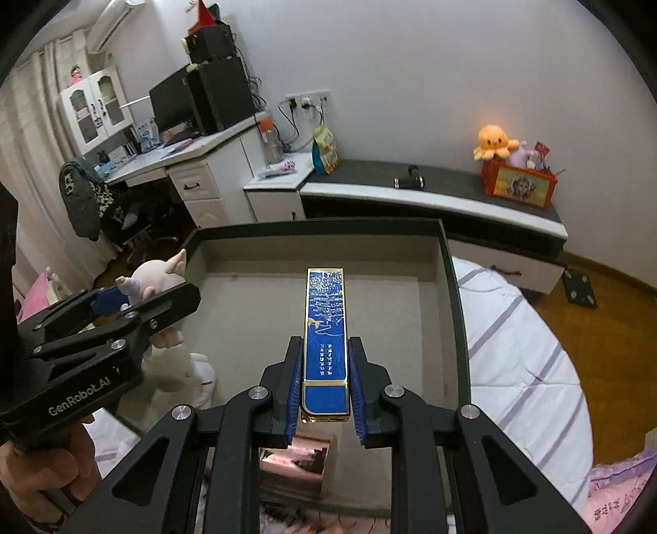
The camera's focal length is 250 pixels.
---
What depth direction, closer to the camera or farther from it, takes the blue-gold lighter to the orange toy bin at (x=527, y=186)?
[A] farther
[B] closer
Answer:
[A] farther
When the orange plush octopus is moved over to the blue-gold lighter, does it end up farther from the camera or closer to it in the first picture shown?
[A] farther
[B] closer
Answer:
[B] closer
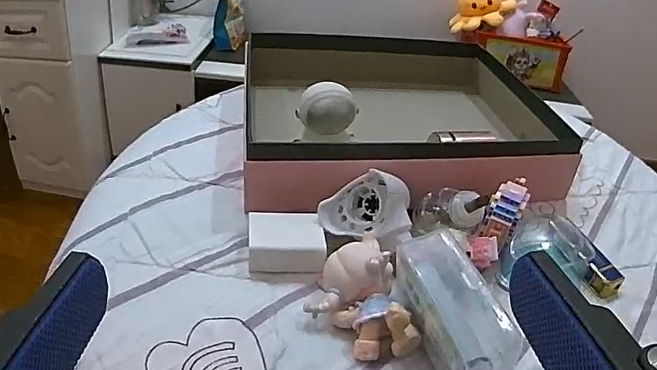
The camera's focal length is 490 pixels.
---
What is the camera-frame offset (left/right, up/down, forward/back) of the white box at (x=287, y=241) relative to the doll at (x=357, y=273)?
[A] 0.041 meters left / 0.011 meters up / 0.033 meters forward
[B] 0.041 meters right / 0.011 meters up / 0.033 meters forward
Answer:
[A] 0.041 meters left / 0.011 meters up / 0.033 meters forward
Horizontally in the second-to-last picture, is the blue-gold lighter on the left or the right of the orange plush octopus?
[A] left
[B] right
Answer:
[A] left
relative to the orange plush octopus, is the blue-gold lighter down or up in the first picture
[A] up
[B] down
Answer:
[B] down
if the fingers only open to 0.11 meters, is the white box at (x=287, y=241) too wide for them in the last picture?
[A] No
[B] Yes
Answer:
[A] No
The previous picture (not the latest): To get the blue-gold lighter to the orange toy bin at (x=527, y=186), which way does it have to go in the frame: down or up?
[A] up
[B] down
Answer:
[A] up
